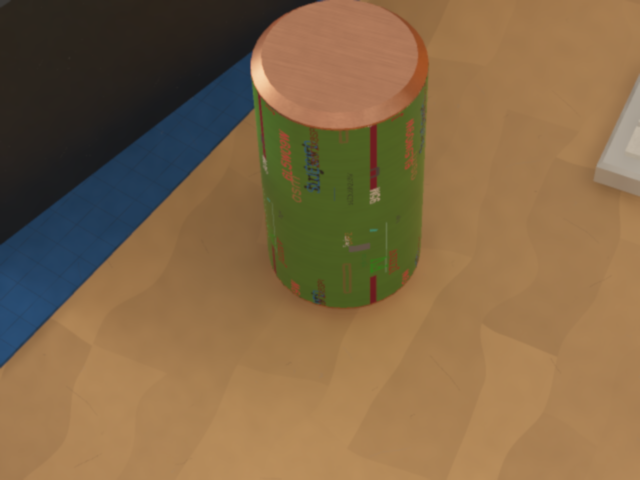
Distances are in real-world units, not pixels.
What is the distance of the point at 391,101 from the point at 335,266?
3.55 inches

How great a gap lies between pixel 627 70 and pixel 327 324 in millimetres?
203

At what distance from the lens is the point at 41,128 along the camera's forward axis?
0.61 metres

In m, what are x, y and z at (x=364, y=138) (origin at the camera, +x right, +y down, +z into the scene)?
(0.016, -0.037, 0.525)

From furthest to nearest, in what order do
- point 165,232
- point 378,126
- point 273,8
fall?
point 273,8 → point 165,232 → point 378,126

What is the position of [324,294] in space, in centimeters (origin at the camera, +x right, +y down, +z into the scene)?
(0.2, 2.3, 60.3)

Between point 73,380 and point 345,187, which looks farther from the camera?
point 73,380

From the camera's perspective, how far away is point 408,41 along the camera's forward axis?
0.54 meters

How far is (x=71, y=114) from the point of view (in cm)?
62.5

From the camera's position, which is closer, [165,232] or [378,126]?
[378,126]

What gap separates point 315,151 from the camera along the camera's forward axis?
20.91 inches

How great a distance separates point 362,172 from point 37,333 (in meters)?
0.17

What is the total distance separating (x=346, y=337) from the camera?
60.6 centimetres

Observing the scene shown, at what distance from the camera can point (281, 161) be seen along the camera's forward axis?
54.7 centimetres

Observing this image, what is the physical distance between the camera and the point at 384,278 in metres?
0.60

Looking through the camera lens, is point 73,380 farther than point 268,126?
Yes

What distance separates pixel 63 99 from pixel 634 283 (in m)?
0.26

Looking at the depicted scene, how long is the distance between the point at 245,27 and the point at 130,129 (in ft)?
0.25

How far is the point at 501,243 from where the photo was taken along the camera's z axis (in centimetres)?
63.3

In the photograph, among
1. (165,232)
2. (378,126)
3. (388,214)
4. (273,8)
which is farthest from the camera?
(273,8)

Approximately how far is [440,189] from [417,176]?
85mm

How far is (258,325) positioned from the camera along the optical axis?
611mm

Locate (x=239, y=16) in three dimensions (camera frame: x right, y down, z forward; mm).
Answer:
(-38, -105, 681)
